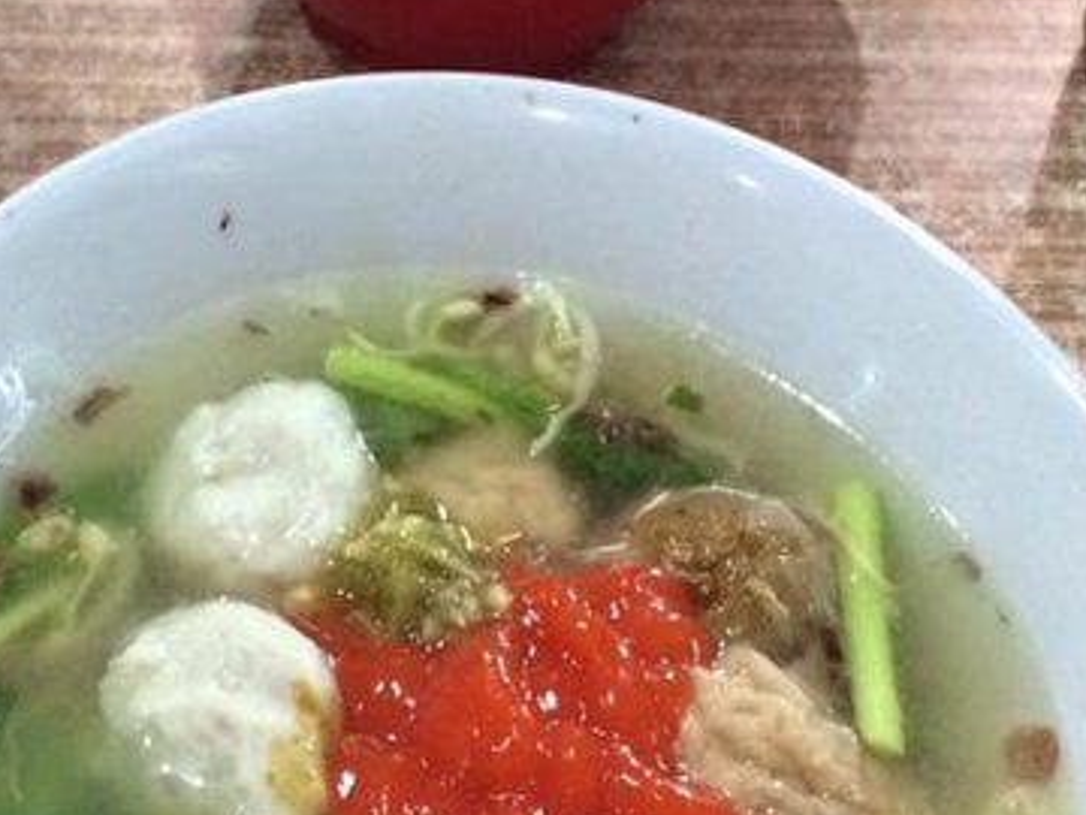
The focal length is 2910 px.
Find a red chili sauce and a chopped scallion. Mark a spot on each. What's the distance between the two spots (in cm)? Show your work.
Red chili sauce: pixel (541, 786), depth ≈ 36.9 cm
Chopped scallion: pixel (867, 617), depth ≈ 40.0 cm
Gap across the image ≈ 5.0 cm
Depth gap = 40.0 - 36.9 = 3.1 cm
Total distance = √(gap across the image² + depth gap²) = √(5.0² + 3.1²) = 5.9 cm
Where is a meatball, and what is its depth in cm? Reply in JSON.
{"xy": [800, 801], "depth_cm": 37.6}
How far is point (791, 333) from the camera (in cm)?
41.6
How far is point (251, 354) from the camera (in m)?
0.419
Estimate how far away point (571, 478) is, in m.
0.413
